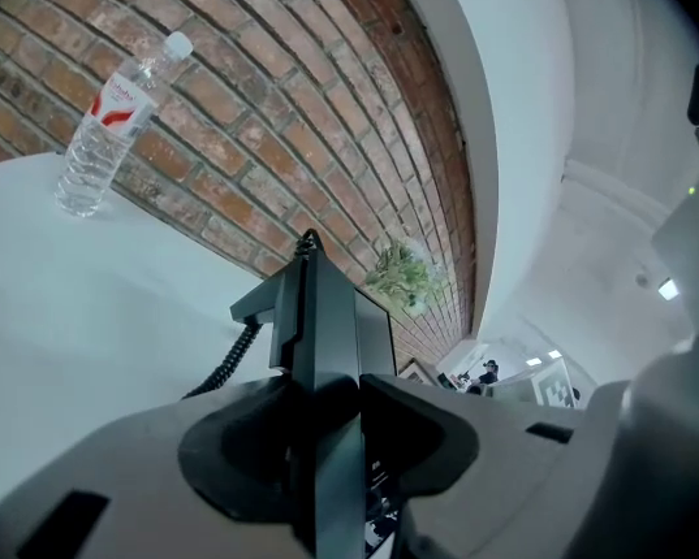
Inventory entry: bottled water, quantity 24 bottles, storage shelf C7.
**Question:** If I'm looking through this camera, how far away is the telephone at (x=322, y=320)? (Unit: cm) Leave out the unit.
**Answer:** 10.7

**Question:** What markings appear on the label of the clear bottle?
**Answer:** The label bears red lettering and a curved red band on a white background.

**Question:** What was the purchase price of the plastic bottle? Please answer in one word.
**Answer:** Unknown

**Question:** What distance separates the telephone at (x=322, y=320) from the surface at (x=358, y=224)? (Unit: cm) Leave out the unit.
**Answer:** 43.6

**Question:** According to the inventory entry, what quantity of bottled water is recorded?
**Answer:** 24 bottles

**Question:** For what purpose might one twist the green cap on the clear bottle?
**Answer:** The cap is white, not green.

